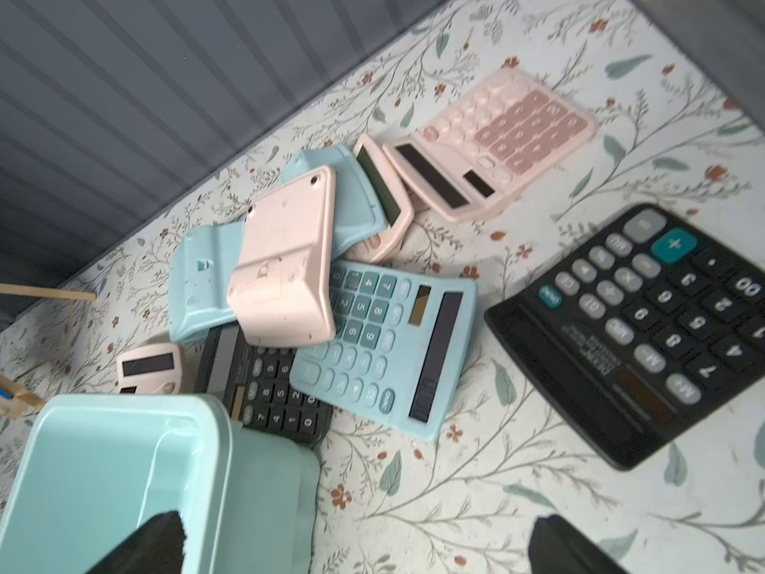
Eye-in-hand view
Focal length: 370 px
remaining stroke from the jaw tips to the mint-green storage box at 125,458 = 19.5 centimeters
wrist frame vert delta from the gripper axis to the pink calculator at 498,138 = 7.8 centimeters up
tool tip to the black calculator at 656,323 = 23.6 centimeters
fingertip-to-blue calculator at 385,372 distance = 20.7 centimeters
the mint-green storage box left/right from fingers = 22.4 centimeters to the left
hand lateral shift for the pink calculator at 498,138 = 11.8 centimeters to the right
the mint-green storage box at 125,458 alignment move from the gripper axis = 22.4 centimeters to the left and 17.5 centimeters down
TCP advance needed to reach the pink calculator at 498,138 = 29.5 centimeters
